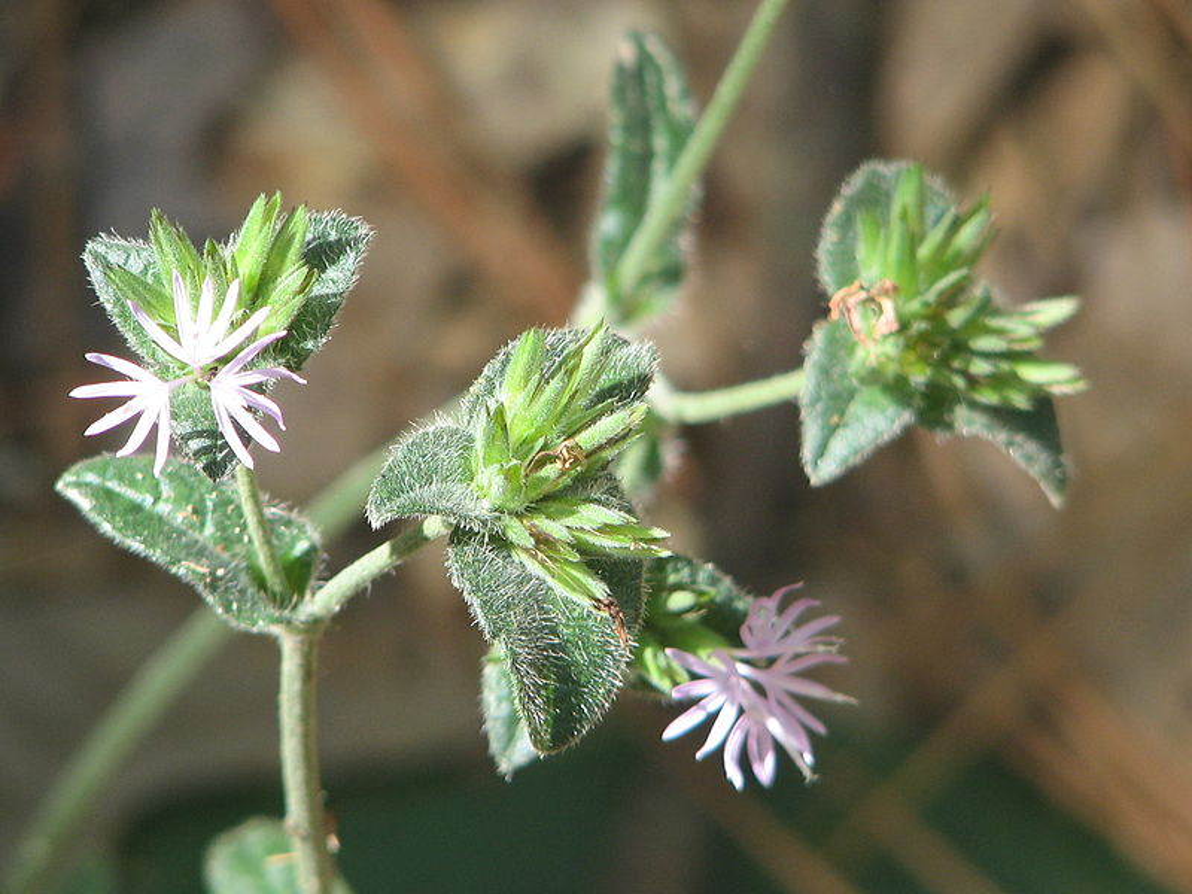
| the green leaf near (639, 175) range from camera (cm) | 14 |
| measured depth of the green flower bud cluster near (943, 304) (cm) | 11 |
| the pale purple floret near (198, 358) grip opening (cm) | 1 |
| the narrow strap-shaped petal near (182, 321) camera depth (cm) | 10 |
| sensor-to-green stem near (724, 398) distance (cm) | 12 |
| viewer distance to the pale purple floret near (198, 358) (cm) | 10 |
